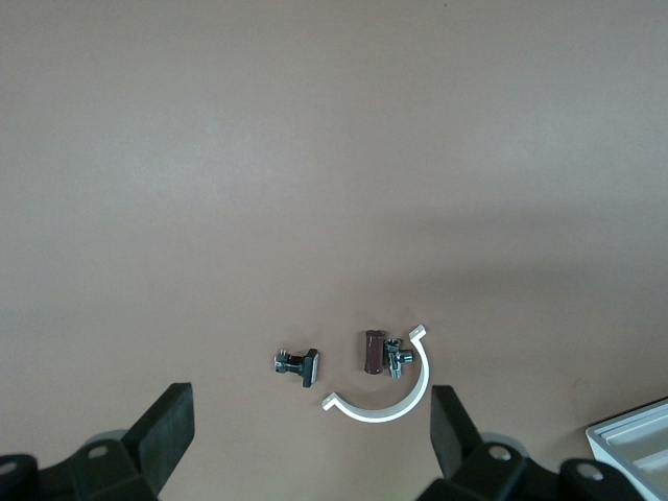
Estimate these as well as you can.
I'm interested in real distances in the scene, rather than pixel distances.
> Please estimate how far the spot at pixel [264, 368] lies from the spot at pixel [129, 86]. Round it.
46 centimeters.
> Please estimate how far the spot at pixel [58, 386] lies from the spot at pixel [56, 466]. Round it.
67 centimeters.
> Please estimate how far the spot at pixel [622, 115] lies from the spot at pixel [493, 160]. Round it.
19 centimeters.
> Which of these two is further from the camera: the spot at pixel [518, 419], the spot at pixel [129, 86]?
The spot at pixel [518, 419].
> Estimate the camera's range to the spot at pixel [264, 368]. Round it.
64 centimeters.
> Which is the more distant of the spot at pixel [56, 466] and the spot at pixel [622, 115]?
The spot at pixel [622, 115].
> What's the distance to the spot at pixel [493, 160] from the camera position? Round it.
58 centimeters.
